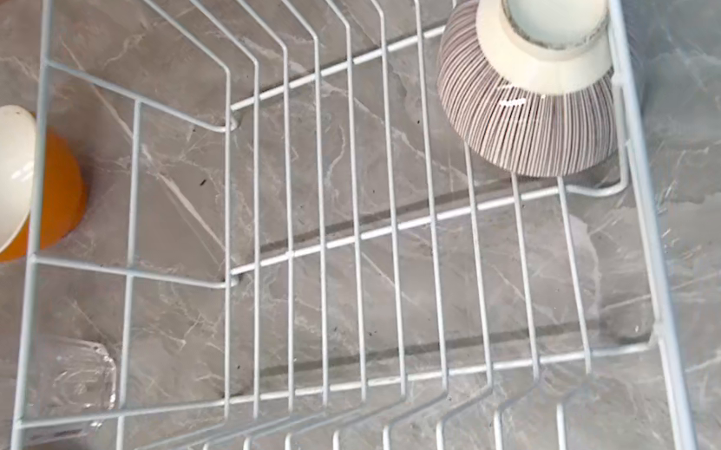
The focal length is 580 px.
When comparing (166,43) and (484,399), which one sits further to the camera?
(166,43)

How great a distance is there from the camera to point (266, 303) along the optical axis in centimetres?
41.7

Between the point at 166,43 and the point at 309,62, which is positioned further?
the point at 166,43

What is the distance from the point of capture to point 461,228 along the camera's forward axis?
0.346 metres

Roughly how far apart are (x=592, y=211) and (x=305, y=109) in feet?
0.728

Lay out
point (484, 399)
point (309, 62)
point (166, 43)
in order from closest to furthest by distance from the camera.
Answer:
point (484, 399) < point (309, 62) < point (166, 43)

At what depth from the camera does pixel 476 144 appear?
287 millimetres

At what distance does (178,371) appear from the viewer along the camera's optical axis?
0.450 meters

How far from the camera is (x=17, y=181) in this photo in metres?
0.565

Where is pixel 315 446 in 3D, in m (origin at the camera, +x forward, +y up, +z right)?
(0.370, -0.128, -0.025)

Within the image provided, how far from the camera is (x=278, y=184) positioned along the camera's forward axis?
0.436 m

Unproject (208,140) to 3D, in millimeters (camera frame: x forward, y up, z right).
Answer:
(488, 59, -109)

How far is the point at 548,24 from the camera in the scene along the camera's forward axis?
25.3 centimetres

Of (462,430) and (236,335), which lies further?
(236,335)

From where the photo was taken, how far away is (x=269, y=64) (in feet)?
1.540

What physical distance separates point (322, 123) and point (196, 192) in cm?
11.7

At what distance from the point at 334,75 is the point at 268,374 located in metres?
0.197

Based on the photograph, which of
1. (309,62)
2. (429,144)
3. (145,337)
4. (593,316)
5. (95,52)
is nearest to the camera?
(593,316)

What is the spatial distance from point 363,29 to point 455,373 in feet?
0.771

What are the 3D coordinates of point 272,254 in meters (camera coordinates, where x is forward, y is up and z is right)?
(0.425, -0.020, -0.056)

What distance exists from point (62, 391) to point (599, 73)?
45.1 centimetres

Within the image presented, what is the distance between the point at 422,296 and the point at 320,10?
222 mm

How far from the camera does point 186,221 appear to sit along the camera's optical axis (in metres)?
0.481
